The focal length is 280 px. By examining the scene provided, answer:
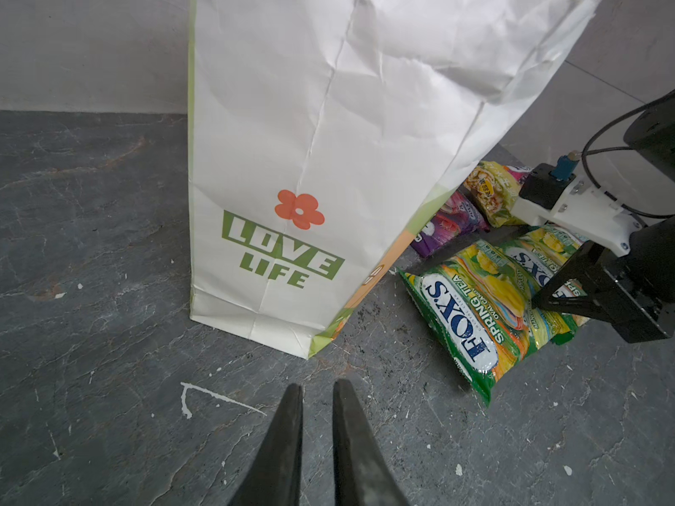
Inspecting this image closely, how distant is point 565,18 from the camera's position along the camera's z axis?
0.081 meters

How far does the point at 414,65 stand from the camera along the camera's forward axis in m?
0.088

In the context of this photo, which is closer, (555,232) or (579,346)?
(579,346)

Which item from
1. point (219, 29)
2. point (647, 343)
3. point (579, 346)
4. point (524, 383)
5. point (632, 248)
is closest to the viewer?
point (219, 29)

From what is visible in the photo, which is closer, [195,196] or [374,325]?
[195,196]

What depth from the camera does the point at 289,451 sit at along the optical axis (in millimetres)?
67

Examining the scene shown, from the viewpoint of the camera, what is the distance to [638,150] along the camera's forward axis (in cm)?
21.0

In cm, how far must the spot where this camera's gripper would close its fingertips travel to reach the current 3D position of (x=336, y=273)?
8.3

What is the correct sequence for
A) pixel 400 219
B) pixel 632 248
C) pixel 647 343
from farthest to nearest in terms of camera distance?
pixel 647 343, pixel 632 248, pixel 400 219

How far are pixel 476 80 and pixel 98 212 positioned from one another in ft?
1.139

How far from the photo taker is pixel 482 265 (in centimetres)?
35.8

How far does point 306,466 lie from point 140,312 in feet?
0.584

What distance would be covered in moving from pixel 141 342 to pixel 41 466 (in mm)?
81

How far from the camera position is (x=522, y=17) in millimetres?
80

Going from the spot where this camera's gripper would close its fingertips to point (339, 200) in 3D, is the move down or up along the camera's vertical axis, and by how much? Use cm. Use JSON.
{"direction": "up", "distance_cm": 7.0}

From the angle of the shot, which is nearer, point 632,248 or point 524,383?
point 632,248

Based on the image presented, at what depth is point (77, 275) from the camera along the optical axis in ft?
0.775

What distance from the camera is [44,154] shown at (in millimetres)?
295

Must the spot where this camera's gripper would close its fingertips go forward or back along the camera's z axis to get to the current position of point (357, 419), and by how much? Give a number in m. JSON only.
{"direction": "back", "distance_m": 0.020}

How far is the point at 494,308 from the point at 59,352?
15.48 inches

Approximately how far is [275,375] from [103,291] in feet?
0.541

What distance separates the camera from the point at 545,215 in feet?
0.911

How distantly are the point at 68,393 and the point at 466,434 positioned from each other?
317mm

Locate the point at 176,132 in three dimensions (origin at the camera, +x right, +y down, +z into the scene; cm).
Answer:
(-23.1, -16.1, 38.3)

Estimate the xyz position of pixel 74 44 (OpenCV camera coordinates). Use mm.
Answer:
(-332, -246, 323)

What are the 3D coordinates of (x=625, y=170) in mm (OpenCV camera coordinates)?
(567, -153, 591)

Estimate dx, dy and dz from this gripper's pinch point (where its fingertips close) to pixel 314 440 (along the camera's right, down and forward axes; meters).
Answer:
(-0.011, 0.089, 0.128)
